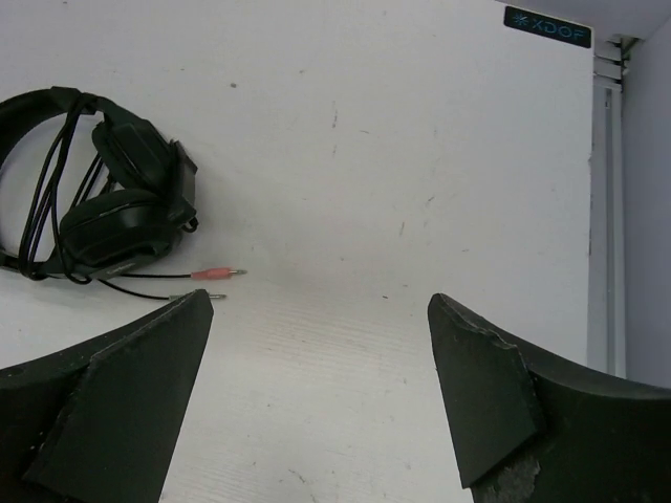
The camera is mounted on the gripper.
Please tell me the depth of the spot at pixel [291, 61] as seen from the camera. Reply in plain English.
The depth at the spot at pixel [291, 61] is 17.4 in.

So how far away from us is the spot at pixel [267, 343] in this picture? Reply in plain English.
The distance between the lens and the spot at pixel [267, 343] is 13.7 in.

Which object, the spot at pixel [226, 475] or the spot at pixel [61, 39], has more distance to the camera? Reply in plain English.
From the camera's viewpoint, the farther of the spot at pixel [226, 475] and the spot at pixel [61, 39] is the spot at pixel [61, 39].

